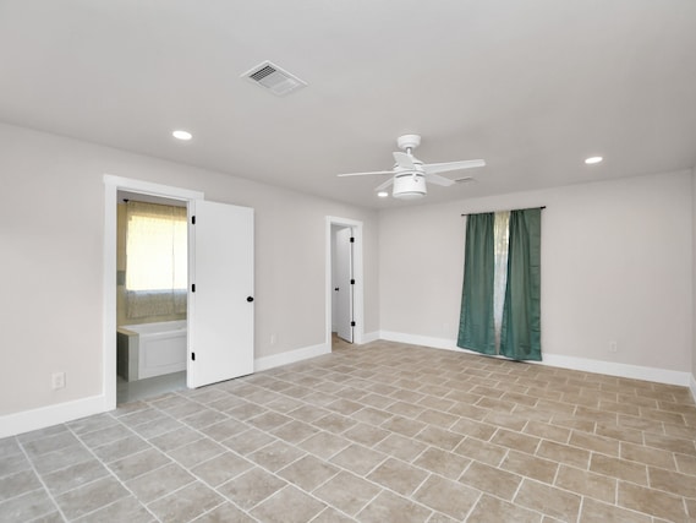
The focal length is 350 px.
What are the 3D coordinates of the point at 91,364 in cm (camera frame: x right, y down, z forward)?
(-239, 95, 315)

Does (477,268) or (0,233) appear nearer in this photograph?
(0,233)

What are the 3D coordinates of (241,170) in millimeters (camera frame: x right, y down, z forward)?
(-1286, -1088, 4161)

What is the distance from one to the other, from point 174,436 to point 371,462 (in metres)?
1.59

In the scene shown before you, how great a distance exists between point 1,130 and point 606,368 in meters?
6.95

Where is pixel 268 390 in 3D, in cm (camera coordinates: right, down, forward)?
(-90, 144, 388)

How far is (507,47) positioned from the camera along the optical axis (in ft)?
6.25

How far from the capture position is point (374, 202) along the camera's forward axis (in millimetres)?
6125

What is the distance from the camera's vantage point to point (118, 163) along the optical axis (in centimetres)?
333

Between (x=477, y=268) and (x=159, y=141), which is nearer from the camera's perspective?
(x=159, y=141)

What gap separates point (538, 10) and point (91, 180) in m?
3.62

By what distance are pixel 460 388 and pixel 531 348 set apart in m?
1.81

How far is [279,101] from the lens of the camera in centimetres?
245

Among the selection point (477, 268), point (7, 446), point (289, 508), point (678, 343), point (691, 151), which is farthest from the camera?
point (477, 268)

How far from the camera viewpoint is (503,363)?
522 cm

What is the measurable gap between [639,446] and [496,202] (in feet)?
12.0

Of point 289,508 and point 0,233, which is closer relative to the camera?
point 289,508

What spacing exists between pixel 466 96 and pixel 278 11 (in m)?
1.41

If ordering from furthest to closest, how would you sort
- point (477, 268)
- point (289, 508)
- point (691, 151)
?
1. point (477, 268)
2. point (691, 151)
3. point (289, 508)

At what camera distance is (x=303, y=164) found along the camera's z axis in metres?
3.93

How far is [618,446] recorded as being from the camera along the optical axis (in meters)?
2.78

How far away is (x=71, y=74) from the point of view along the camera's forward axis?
2070mm

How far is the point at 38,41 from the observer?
5.79 feet
